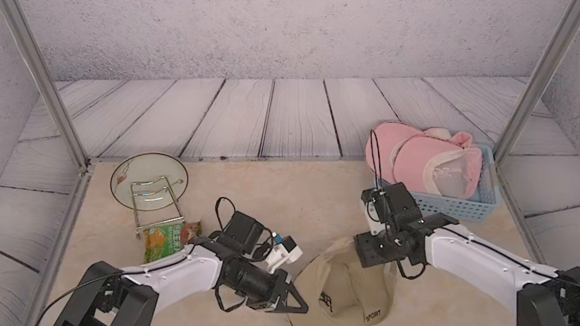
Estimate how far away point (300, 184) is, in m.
1.185
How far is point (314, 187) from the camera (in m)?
1.178
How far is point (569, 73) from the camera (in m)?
0.982
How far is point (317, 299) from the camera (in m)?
0.865
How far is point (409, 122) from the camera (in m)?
1.178
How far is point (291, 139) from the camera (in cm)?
122.2
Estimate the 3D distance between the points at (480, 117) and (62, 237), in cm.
112.9
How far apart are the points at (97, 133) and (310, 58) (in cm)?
61.1
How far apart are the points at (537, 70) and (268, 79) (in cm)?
64.1
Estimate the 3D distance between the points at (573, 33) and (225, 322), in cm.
97.4
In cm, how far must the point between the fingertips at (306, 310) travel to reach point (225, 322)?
19.3
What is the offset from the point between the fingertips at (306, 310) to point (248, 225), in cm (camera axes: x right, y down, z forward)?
-10.8, -16.7, -6.5
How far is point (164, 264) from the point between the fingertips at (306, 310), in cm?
34.9
